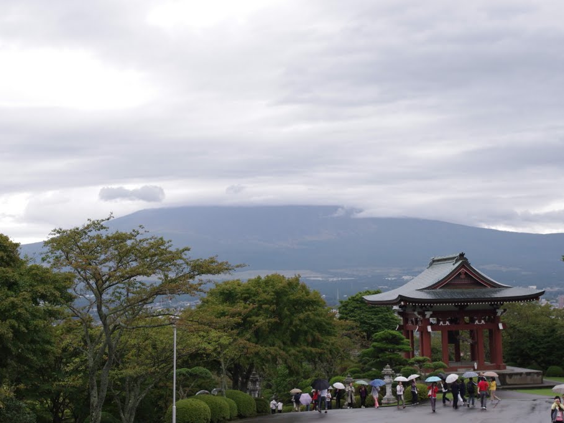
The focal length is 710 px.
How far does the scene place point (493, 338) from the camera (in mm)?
46361

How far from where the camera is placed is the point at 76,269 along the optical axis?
91.6 ft

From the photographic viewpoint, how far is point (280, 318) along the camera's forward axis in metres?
44.3

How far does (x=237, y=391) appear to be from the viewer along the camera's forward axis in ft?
121

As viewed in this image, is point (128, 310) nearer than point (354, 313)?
Yes

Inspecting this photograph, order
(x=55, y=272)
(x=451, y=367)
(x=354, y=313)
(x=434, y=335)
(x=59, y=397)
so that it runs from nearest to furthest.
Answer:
(x=55, y=272) → (x=59, y=397) → (x=451, y=367) → (x=354, y=313) → (x=434, y=335)

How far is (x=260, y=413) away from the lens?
127 feet

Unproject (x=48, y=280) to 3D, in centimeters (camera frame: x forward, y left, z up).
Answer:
(2726, 904, -266)

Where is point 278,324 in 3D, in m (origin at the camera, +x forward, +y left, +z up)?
(44.12, 0.20, -7.05)

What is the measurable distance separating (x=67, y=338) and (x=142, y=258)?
683cm

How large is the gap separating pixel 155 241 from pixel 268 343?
50.6 ft

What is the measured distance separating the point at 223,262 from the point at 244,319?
43.2ft

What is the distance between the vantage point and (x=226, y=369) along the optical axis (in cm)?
4576

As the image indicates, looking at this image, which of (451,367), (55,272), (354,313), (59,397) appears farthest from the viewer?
(354,313)

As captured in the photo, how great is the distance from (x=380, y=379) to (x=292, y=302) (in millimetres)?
9077

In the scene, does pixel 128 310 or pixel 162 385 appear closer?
pixel 128 310

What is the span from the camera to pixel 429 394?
34.9 metres

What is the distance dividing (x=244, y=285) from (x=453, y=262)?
14.7 meters

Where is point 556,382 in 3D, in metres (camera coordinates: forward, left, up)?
(44.60, -17.28, -10.80)

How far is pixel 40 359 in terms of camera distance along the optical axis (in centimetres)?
2882

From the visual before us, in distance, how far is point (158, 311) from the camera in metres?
31.2

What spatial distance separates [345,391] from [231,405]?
942 cm
